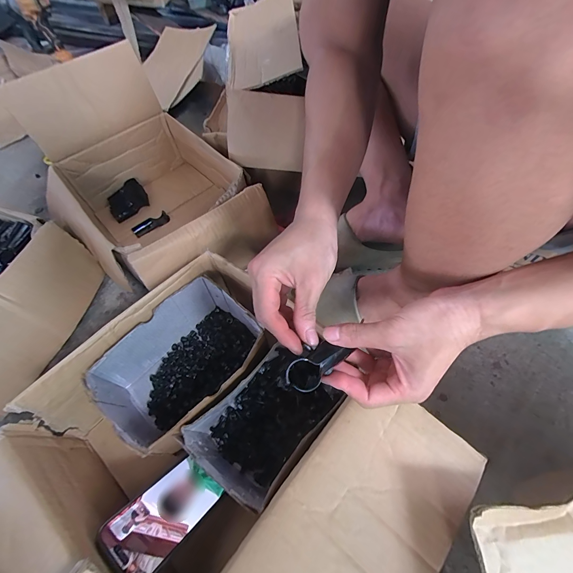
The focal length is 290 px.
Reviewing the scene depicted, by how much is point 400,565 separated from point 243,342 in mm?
310

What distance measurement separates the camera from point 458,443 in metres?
0.295

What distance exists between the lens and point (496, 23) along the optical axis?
0.128 m

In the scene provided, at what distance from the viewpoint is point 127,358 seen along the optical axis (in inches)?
16.86

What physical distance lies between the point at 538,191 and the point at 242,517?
446mm

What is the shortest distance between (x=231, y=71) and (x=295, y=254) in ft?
1.710

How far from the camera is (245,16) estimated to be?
64.3 centimetres

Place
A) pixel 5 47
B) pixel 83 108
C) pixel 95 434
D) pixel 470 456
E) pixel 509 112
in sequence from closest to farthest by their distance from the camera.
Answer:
pixel 509 112 < pixel 470 456 < pixel 95 434 < pixel 83 108 < pixel 5 47

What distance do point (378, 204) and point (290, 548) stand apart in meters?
0.451

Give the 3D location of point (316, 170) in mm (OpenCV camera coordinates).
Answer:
(31, -120, 305)

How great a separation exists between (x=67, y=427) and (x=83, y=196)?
1.672 ft

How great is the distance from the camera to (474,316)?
0.771 ft

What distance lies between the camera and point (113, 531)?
0.971ft

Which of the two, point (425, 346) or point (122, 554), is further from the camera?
point (122, 554)

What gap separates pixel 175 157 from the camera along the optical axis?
76.6 cm

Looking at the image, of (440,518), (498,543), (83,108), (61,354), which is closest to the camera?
(498,543)

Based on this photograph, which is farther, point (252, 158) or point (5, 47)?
point (5, 47)

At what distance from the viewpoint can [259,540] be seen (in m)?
0.255

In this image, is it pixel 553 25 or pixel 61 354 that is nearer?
pixel 553 25

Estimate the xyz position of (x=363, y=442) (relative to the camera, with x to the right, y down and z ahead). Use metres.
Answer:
(0.076, 0.154, 0.290)

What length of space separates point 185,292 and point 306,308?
240 mm

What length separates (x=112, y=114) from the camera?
2.072 feet

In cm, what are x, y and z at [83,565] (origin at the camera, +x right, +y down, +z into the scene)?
(-16.5, 22.7, 23.9)
